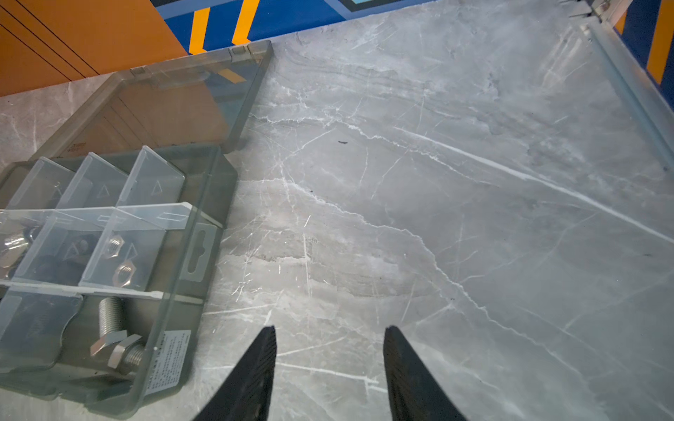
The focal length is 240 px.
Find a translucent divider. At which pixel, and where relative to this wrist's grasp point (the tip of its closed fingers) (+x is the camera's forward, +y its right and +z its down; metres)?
(109, 289), offset (0.075, -0.157, 0.007)

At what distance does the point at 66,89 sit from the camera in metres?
0.456

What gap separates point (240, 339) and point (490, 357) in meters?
0.182

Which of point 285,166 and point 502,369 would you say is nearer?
point 502,369

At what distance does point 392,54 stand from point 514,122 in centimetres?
15.8

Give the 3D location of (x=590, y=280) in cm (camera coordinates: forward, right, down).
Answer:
(15.9, 17.6, 4.8)

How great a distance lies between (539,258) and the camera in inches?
6.72

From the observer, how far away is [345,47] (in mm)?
318

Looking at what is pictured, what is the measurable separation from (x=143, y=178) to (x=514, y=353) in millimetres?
328

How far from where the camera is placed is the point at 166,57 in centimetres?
41.5

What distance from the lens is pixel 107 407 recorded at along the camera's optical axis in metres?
0.146

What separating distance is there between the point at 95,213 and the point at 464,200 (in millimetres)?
329

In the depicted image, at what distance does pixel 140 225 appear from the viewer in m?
0.221

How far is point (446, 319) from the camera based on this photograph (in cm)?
16.8

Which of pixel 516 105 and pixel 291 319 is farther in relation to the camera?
pixel 516 105

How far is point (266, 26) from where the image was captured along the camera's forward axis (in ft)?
1.191

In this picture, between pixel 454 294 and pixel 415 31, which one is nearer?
pixel 454 294

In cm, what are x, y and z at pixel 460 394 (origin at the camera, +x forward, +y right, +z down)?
(15.0, 8.4, 11.3)
